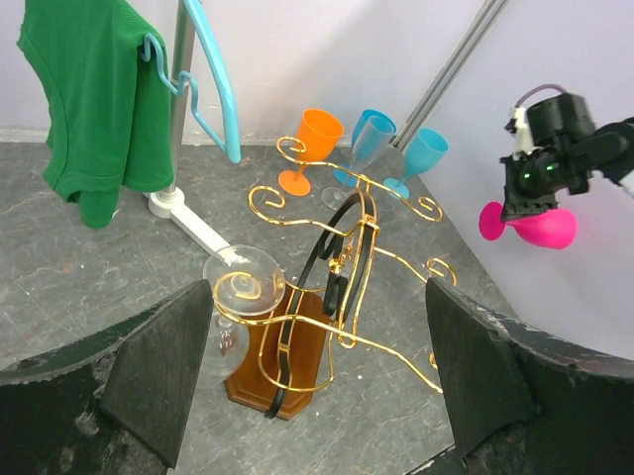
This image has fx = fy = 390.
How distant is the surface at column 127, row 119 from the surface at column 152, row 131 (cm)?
3.2

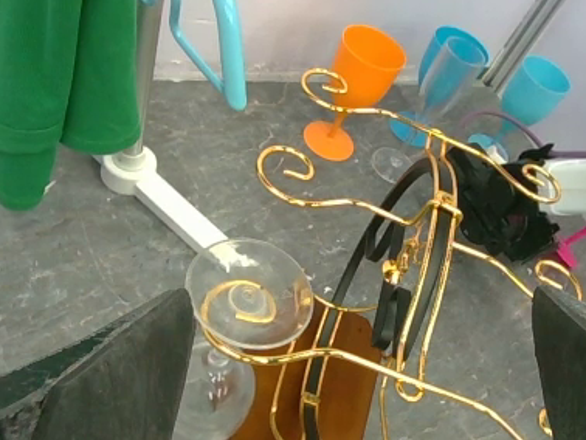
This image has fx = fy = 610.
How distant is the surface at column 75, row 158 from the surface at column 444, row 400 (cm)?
48.8

